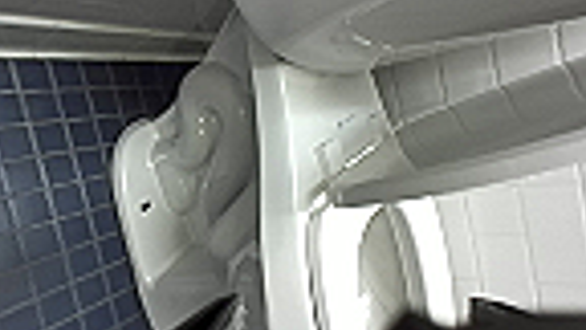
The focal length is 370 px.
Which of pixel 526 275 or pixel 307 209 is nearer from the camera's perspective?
pixel 307 209

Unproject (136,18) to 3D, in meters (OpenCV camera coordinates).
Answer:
(-0.264, -0.247, 0.611)

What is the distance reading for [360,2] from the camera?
0.301 m

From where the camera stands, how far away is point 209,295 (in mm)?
600

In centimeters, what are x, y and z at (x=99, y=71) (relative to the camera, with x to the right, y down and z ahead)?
(-35.6, -17.2, 66.5)

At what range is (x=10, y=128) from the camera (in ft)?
1.780

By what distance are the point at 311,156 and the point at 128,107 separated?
1.486 feet

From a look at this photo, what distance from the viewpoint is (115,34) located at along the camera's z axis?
632 mm

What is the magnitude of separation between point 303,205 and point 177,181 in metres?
0.376

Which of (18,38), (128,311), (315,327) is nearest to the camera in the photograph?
(315,327)

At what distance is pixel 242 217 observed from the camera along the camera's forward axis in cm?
52.6

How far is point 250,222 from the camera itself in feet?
1.660

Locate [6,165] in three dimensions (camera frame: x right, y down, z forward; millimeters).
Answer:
(-427, 0, 532)

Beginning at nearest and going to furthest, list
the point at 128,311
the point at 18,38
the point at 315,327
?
the point at 315,327, the point at 18,38, the point at 128,311

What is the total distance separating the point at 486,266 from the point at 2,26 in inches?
32.72

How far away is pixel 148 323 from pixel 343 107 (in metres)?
0.527

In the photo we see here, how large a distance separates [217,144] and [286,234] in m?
0.286

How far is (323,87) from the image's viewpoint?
45.1 centimetres

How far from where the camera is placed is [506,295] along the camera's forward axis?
62.1 cm

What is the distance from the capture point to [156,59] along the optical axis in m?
0.764

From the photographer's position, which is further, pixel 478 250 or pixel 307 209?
pixel 478 250

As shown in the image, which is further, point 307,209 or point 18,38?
point 18,38

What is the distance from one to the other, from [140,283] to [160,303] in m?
0.053
